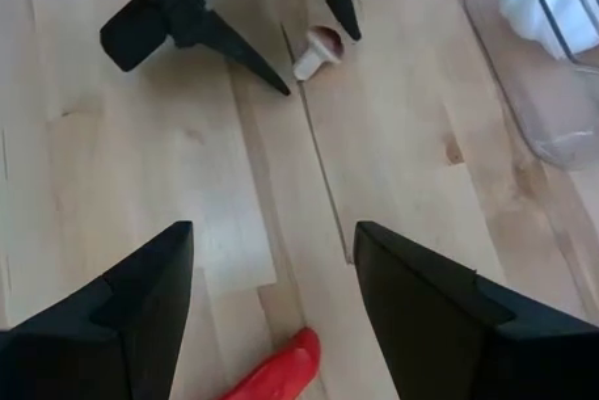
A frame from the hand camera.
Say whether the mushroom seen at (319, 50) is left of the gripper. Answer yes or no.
no
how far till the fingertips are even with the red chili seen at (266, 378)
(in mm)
roughly 78 millimetres
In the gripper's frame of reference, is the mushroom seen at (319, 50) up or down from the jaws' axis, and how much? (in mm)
up by 34 millimetres
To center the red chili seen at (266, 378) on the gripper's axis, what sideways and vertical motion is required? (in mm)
right by 1 millimetre / down by 127 millimetres
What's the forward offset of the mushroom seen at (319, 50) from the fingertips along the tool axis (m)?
roughly 0.179 metres
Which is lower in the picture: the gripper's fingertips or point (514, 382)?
point (514, 382)
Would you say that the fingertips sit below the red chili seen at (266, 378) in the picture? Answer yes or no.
no
